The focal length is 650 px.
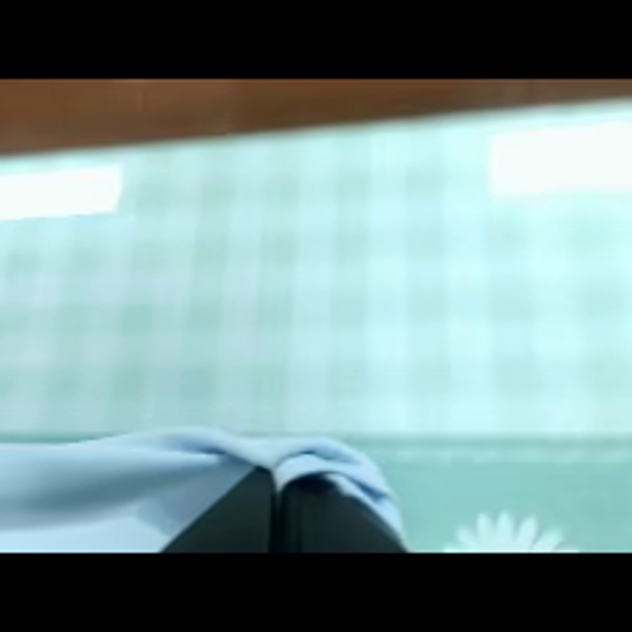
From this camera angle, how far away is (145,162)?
2.600ft

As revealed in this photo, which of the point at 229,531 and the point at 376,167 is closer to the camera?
the point at 229,531

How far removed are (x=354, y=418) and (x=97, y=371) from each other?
0.288 meters

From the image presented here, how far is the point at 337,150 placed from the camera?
741 mm

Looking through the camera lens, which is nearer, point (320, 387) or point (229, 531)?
point (229, 531)

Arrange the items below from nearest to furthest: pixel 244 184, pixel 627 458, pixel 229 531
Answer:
pixel 229 531 < pixel 627 458 < pixel 244 184

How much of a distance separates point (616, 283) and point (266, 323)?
343mm

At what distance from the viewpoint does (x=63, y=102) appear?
852 millimetres

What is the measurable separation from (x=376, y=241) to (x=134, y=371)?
0.296 meters

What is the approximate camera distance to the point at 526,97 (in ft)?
2.326

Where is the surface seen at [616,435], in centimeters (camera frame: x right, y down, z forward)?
(29.7, 7.3, 56.4)

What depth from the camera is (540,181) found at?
677mm

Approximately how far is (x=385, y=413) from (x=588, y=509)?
0.619ft

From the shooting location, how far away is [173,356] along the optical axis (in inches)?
27.34

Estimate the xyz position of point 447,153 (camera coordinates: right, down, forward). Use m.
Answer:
(0.190, -0.218, 0.710)

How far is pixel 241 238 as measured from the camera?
728 mm

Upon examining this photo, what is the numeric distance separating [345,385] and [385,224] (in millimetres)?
187

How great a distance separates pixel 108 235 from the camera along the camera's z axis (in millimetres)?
768

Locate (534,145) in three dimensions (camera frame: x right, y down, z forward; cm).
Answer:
(27.8, -22.1, 69.3)

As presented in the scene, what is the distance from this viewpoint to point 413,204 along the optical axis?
2.290ft

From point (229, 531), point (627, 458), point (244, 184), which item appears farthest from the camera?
point (244, 184)

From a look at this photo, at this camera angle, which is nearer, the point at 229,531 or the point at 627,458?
the point at 229,531

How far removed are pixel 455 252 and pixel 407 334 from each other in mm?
104
